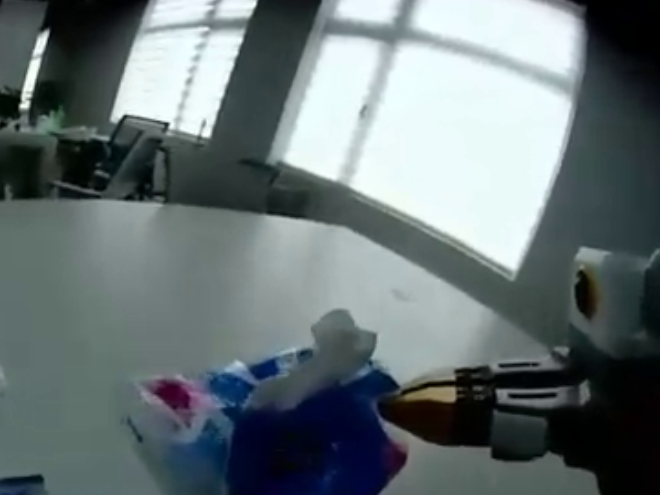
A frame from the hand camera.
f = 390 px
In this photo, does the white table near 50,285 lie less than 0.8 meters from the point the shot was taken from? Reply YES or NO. YES
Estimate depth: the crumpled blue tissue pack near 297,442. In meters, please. Around 0.12 meters.
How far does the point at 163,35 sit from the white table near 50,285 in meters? Close to 3.77 meters.
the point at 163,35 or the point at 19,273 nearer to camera Closer: the point at 19,273
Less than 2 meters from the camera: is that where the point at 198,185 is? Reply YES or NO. YES
